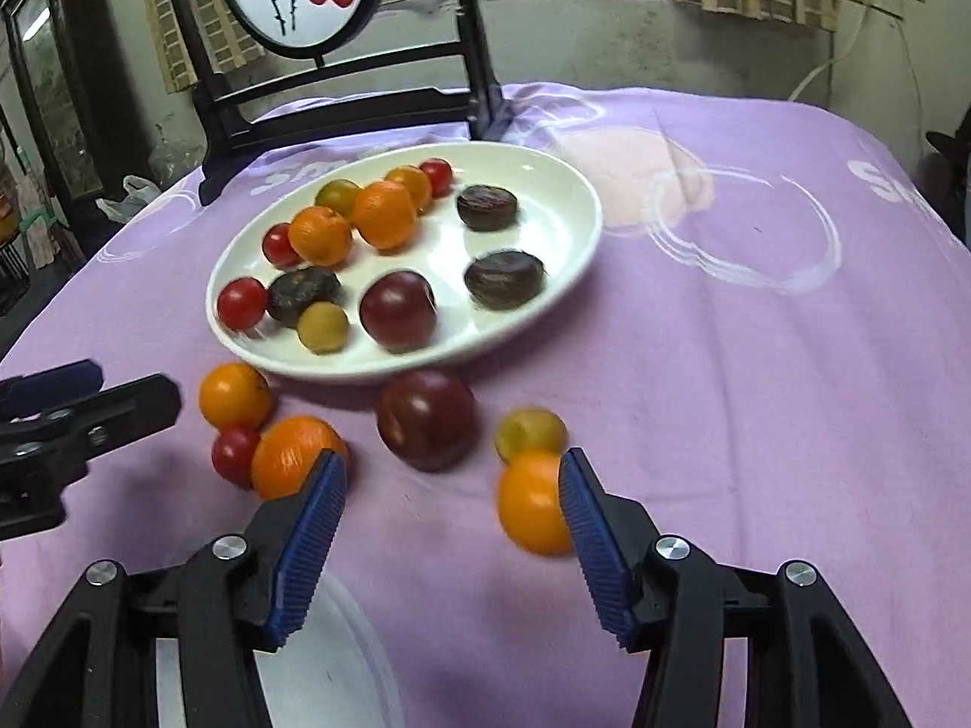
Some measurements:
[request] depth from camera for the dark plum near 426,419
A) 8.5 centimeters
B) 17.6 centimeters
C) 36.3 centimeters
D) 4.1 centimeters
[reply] B
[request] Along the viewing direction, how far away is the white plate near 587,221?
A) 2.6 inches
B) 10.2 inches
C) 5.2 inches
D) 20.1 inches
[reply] B
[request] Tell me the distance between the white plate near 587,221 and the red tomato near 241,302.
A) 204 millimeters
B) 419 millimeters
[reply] A
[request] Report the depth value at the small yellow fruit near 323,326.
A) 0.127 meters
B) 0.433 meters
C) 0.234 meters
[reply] C
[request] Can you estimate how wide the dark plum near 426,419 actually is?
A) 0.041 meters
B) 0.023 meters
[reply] A
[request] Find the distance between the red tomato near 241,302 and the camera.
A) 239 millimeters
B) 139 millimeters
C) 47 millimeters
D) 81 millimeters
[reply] A
